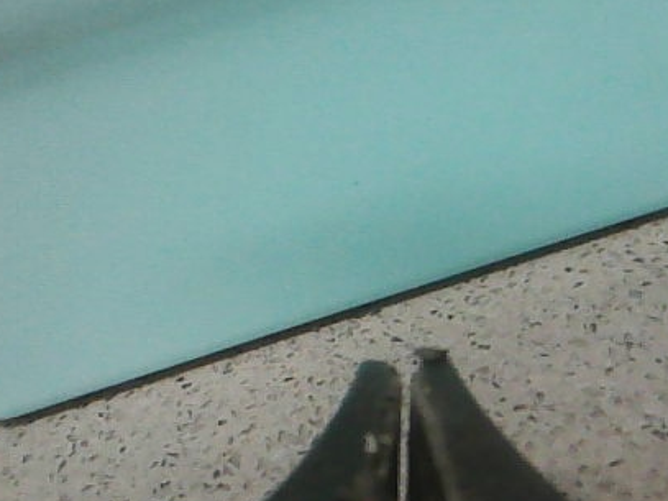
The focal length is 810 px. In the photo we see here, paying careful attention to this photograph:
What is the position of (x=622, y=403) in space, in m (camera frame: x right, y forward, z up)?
(0.059, 0.163, -0.031)

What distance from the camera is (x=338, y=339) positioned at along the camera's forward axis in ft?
0.660

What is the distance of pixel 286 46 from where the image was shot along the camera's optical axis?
157 mm

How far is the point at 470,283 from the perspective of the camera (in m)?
0.203

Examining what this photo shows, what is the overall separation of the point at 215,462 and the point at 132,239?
2.05 inches

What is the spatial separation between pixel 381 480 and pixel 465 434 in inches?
0.55

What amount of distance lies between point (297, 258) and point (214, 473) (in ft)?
0.165

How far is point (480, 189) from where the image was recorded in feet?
0.605

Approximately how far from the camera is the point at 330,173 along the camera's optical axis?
17.6 cm

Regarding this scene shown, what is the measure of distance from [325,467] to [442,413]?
0.018 meters

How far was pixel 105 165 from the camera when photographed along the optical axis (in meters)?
0.168

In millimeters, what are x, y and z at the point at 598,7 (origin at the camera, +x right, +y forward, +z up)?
(54, 160, 49)

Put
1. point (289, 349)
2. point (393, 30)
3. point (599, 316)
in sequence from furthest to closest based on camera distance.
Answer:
point (289, 349) → point (599, 316) → point (393, 30)

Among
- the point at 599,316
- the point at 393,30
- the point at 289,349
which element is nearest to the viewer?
the point at 393,30

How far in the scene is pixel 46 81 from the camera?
156 millimetres

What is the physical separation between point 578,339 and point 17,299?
0.125 metres

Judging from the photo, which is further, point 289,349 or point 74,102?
point 289,349

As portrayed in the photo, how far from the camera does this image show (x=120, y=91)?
0.158m

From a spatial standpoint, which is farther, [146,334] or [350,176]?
[146,334]

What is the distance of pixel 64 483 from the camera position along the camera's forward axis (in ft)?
0.627

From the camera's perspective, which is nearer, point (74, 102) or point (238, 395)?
point (74, 102)

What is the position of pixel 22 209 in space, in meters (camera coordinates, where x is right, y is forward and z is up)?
(-0.063, 0.172, 0.009)

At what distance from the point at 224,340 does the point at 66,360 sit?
0.120 feet
